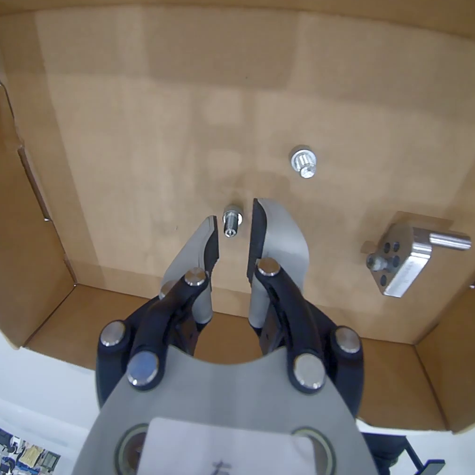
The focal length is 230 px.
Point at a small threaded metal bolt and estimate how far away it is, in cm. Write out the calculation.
Pixel: (302, 159)
Opposite edges: (303, 146), (303, 177)
Size in the image = 177 − 146 = 31 px
Physical size ≈ 1.5 cm
Depth = focal length × physical size / size in the image = 230 × 1.5 / 31 = 11.1 cm
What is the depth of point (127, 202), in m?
0.144
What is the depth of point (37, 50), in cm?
10.4
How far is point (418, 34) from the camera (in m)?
0.082
